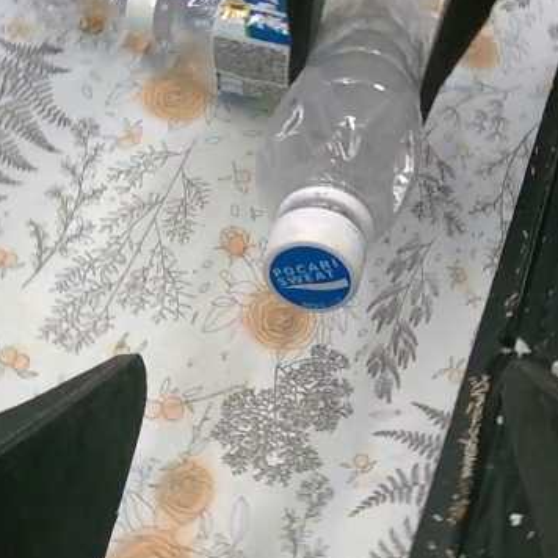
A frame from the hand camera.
> If the items were listed from top to bottom as they appear in the image, would the white cap at (317, 246) come before the bottle at (340, 151)?
no
> Starting a slow downward pan at the top of the picture, which would a viewer see before the other: the bottle at (340, 151) or the white cap at (317, 246)?
the bottle
